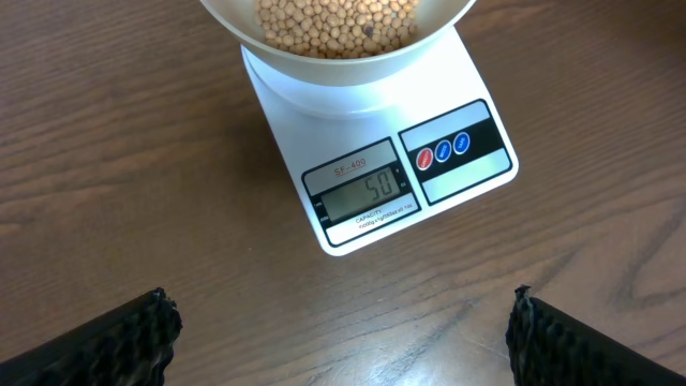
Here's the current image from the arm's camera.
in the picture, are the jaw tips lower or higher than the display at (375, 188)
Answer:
lower
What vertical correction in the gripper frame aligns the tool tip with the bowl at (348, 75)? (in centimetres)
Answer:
up by 4.7 cm
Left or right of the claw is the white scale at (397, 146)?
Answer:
right
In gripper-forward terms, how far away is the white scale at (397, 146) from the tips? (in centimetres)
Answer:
around 16.2 cm
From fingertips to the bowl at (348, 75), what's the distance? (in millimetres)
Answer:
around 128 mm
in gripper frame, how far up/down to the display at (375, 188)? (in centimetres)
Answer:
down by 3.1 cm
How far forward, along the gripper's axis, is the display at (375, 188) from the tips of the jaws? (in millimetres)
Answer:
around 147 mm
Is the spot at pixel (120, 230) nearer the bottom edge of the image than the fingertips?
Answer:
no
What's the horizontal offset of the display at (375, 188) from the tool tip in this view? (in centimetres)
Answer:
right by 2.1 cm
